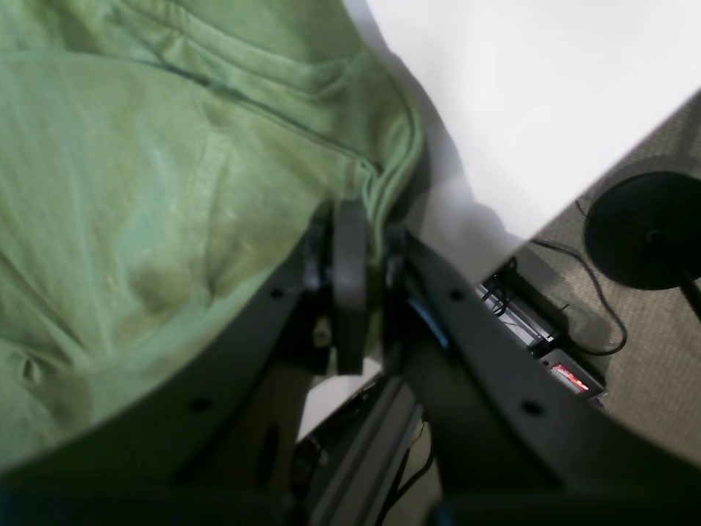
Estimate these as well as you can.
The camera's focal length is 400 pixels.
point x=215, y=28 camera depth: 11.3cm.
the table at pixel x=539, y=87 camera depth: 8.7cm.
point x=541, y=88 camera depth: 8.7cm.
point x=623, y=392 camera depth: 79.4cm.
point x=648, y=212 camera depth: 65.1cm.
point x=534, y=323 camera depth: 75.8cm.
the table at pixel x=539, y=87 → point x=534, y=323 length: 75.6cm.
